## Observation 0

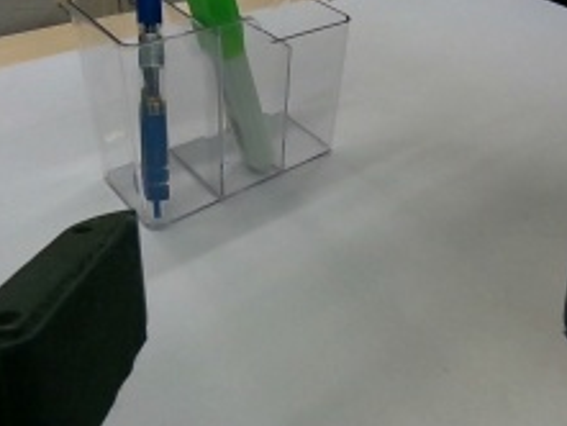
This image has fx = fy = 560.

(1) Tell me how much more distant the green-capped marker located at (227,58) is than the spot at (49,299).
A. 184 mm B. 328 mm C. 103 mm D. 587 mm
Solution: A. 184 mm
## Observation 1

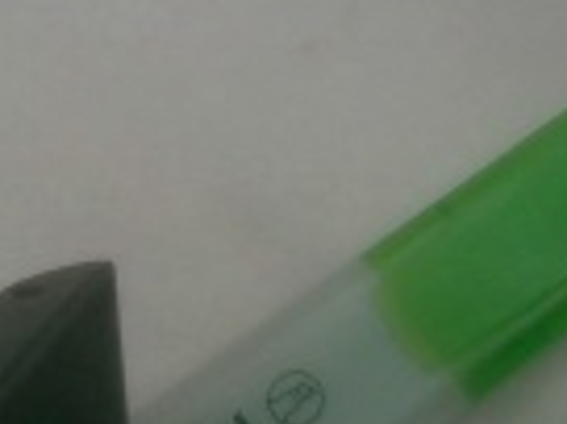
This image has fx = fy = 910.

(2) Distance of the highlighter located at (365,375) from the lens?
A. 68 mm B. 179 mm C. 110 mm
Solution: C. 110 mm
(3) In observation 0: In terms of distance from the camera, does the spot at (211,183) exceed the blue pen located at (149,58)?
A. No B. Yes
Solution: B. Yes
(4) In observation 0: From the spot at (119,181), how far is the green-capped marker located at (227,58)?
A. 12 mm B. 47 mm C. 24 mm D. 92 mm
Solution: D. 92 mm
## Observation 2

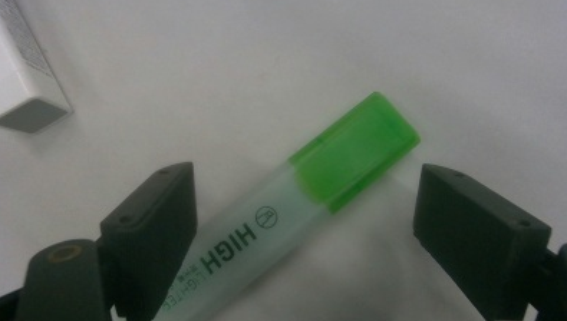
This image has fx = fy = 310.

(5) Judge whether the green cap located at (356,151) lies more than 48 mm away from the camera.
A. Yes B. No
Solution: A. Yes
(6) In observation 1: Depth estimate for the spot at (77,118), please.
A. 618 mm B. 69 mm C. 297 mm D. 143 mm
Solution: D. 143 mm
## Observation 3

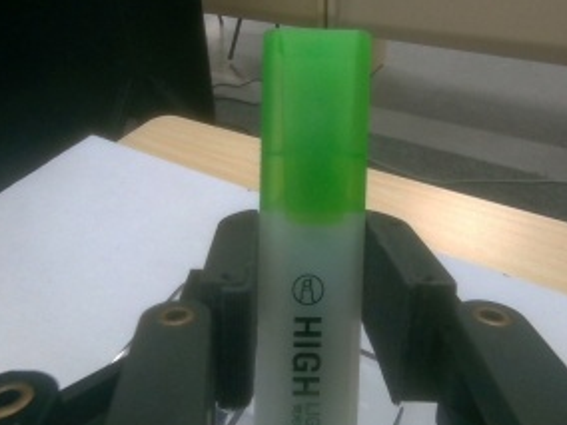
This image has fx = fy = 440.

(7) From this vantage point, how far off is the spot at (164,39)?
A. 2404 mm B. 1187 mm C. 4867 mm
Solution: B. 1187 mm
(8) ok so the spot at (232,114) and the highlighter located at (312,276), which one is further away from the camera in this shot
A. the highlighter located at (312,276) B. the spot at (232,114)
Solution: B. the spot at (232,114)
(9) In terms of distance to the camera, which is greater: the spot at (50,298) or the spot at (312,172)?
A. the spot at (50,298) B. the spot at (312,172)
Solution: A. the spot at (50,298)
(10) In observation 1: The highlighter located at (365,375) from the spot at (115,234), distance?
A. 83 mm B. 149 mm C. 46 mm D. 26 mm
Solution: C. 46 mm
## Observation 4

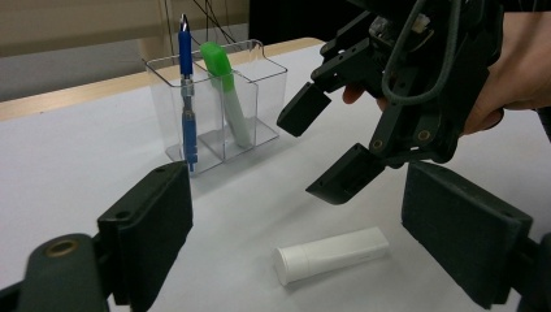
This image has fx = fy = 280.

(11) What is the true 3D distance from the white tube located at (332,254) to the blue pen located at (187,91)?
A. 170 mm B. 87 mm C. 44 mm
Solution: A. 170 mm
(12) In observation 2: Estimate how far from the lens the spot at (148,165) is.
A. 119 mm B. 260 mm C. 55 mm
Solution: A. 119 mm
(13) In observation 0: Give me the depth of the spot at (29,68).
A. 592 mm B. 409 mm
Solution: B. 409 mm
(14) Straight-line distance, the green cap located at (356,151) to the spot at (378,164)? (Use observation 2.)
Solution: 8 mm.
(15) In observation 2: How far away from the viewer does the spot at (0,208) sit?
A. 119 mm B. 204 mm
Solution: A. 119 mm
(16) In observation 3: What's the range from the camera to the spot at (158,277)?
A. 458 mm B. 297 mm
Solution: B. 297 mm
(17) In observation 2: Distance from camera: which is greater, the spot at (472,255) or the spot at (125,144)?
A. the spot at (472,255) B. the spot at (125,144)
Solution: B. the spot at (125,144)
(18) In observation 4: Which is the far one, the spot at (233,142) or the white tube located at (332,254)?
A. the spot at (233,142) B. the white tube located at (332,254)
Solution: A. the spot at (233,142)
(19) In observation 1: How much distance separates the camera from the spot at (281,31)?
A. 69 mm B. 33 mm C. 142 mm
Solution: C. 142 mm
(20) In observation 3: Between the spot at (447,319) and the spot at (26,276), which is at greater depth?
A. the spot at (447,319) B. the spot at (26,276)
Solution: B. the spot at (26,276)
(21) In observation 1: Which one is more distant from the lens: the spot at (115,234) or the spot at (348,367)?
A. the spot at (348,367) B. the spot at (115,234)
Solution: B. the spot at (115,234)
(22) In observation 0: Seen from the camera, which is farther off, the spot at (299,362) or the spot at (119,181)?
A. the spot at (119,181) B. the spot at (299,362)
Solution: A. the spot at (119,181)
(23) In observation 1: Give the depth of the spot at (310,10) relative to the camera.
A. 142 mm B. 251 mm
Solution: A. 142 mm
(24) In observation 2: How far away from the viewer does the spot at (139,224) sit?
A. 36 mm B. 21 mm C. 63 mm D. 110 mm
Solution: C. 63 mm
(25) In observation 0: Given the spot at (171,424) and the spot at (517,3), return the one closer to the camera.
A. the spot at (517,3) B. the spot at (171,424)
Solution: B. the spot at (171,424)
